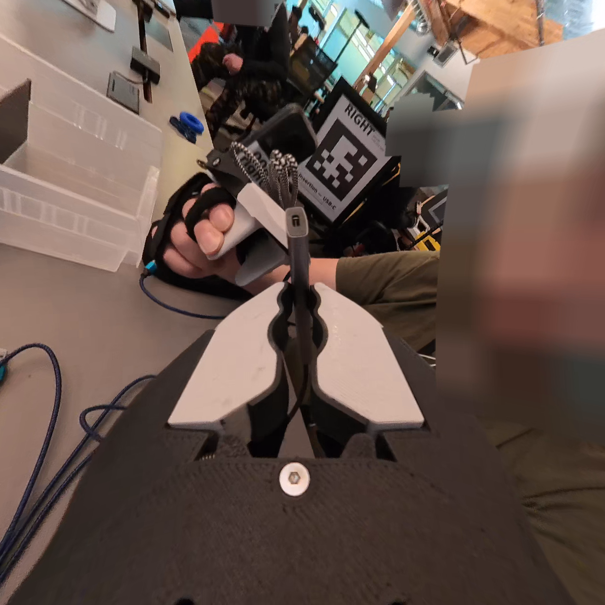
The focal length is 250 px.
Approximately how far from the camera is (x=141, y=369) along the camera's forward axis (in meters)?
0.273

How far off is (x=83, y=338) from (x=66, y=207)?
0.413ft

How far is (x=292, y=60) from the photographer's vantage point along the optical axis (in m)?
2.540

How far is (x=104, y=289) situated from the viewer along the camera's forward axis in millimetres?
295

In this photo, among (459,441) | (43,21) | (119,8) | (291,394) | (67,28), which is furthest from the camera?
(119,8)

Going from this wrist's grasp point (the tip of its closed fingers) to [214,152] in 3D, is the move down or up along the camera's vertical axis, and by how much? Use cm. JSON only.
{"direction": "up", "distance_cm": 10.2}

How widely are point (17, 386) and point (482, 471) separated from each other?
314 millimetres

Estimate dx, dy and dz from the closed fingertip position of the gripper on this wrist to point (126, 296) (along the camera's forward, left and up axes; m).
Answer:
(0.162, 0.212, -0.002)

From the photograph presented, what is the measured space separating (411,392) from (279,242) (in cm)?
11.0

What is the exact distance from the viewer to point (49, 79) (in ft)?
0.999

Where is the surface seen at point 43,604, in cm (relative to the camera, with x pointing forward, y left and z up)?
(3.8, 3.9, -4.6)

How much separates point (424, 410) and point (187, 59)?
1504 mm

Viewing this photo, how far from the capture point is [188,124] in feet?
2.317

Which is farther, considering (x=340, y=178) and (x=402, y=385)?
(x=340, y=178)

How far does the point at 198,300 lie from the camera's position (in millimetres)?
370

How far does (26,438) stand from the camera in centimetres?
19.5

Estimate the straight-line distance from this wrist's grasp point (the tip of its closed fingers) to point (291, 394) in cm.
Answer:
27.7

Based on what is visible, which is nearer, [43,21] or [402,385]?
[402,385]

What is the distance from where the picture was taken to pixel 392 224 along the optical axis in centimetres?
195.7

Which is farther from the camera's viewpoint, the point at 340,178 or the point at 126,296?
the point at 340,178

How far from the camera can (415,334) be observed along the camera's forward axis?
15.78 inches

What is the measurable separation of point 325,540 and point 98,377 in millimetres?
287

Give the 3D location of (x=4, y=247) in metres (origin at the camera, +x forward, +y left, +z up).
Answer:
(0.257, 0.301, 0.055)

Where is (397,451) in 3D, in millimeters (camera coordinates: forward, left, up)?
(58, -22, -34)

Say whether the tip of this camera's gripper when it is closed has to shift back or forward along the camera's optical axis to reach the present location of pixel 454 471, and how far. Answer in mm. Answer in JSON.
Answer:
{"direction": "back", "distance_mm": 89}

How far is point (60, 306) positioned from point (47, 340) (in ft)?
0.130

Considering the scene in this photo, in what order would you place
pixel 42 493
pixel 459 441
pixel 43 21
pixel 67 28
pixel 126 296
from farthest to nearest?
pixel 67 28
pixel 43 21
pixel 126 296
pixel 42 493
pixel 459 441
